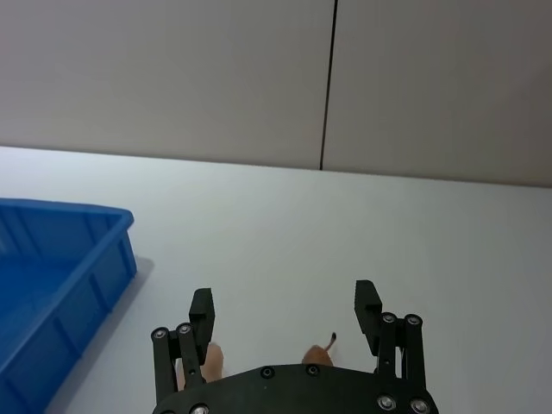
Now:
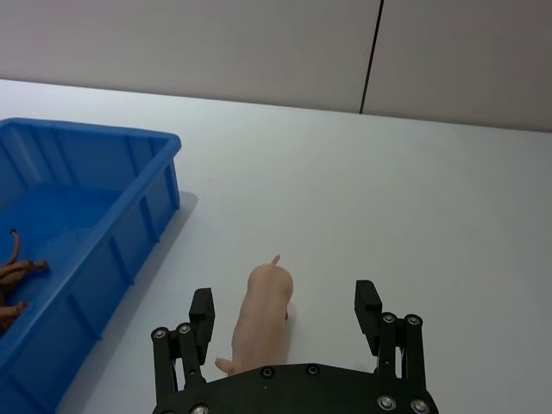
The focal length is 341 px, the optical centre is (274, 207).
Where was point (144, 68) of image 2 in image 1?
[115, 133]
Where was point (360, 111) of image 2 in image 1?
[320, 167]
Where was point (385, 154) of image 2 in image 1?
[334, 211]
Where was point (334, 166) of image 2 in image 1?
[286, 224]
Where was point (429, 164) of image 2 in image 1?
[374, 219]
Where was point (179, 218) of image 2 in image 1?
[135, 285]
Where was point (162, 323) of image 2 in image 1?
[106, 394]
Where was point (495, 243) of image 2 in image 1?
[427, 298]
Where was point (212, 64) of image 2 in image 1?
[178, 128]
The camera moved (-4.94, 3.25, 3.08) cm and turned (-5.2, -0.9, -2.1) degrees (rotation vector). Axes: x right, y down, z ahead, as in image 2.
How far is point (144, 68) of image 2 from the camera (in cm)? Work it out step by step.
Same point in image 1: (115, 133)
Lens distortion: small
Corrected for the turn = (115, 133) rotated by (5.2, 0.9, 2.1) degrees = (121, 95)
Disparity in y = 95 - 68 = 27 px
Pixels from centre = 95 - 207 = -112 px
Depth = (focal length · move down - pixels from centre · move ahead) / disparity = (341 · 3.25 - (-112) · 3.08) / 27 = (1108.25 - (-344.96)) / 27 = 1453.21 / 27 = 53.8 cm
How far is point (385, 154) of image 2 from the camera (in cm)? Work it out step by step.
Same point in image 1: (334, 211)
Lens distortion: small
Corrected for the turn = (334, 211) rotated by (5.2, 0.9, 2.1) degrees = (340, 182)
Disparity in x = 340 - 385 = -45 px
Pixels from centre = 340 - 274 = 66 px
Depth = (focal length · move right - pixels from centre · move ahead) / disparity = (341 · (-4.94) - 66 · 3.08) / (-45) = (-1684.54 - 203.28) / (-45) = -1887.82 / (-45) = 42.0 cm
